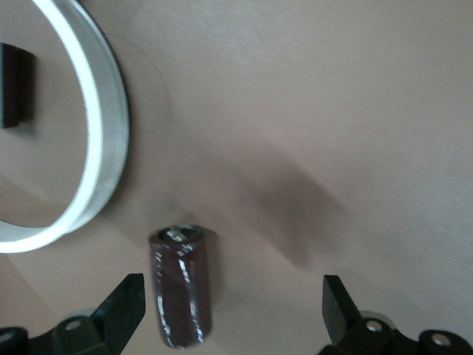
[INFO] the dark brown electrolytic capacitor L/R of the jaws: Left.
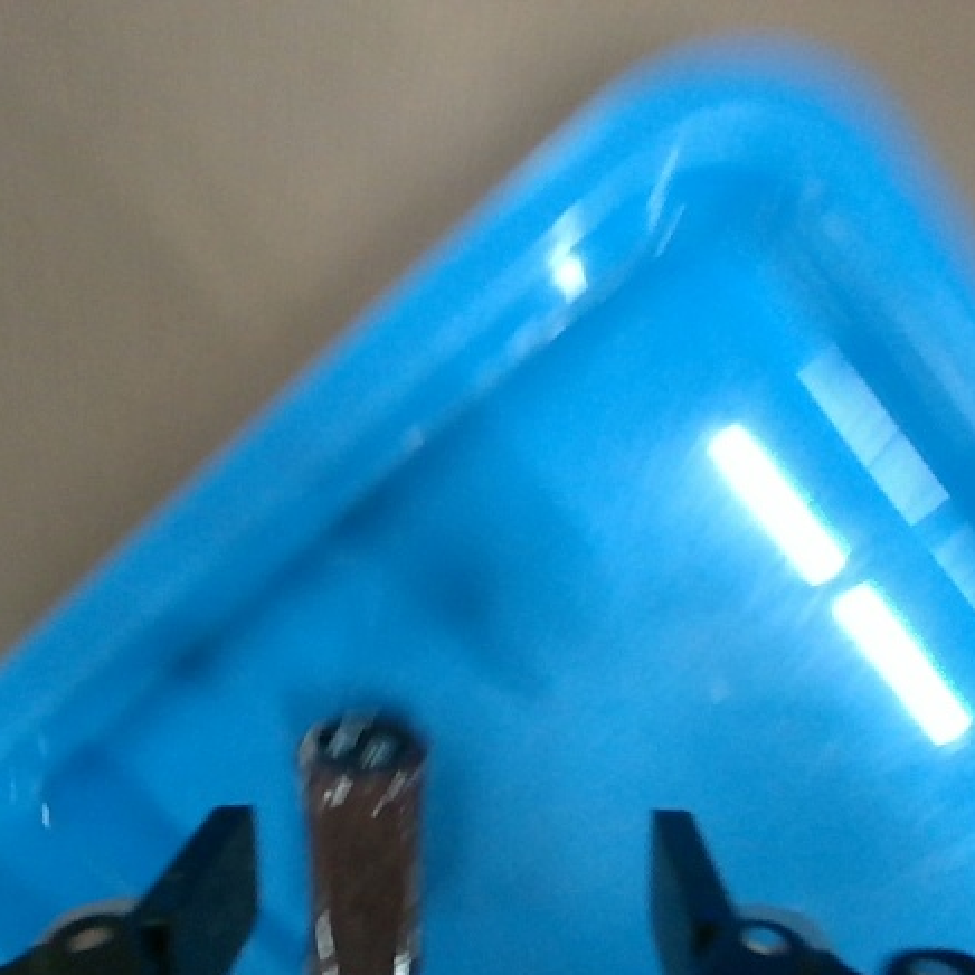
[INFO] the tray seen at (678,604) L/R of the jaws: Right.
